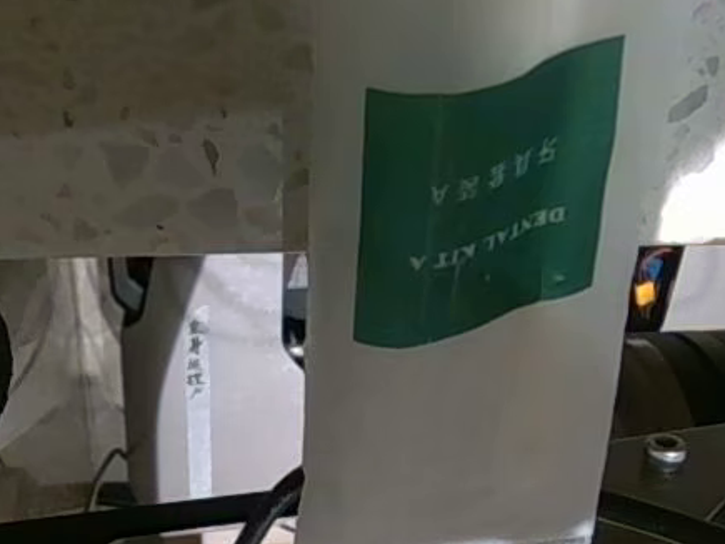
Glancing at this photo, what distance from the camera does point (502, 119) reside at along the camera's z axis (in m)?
0.103

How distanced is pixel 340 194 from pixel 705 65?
0.134ft

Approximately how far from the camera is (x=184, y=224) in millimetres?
118

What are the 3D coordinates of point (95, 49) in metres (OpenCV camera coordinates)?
(-0.026, -0.021, 0.107)

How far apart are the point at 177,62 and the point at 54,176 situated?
0.70 inches

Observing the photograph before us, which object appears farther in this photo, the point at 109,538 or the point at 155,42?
the point at 109,538

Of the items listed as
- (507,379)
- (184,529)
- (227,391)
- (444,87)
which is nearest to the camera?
(444,87)

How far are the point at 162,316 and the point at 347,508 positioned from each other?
0.760 m

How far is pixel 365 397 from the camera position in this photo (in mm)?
118

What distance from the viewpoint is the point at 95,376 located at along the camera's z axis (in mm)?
1128

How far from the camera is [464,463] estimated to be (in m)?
0.125

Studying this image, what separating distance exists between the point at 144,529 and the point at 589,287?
0.460 ft

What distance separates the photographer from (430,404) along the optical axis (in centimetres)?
12.0

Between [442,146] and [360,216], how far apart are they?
0.035 ft

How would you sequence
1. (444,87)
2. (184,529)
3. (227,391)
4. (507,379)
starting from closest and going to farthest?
(444,87)
(507,379)
(184,529)
(227,391)

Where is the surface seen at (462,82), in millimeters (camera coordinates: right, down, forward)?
(9, -17, 100)

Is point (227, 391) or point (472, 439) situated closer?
point (472, 439)

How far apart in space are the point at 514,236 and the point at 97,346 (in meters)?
1.047

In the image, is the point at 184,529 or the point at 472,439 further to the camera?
the point at 184,529

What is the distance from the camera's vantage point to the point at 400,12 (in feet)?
0.322

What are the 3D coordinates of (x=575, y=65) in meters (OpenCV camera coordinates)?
(0.019, -0.019, 0.104)

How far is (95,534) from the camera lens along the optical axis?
0.754 feet

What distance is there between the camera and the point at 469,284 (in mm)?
112
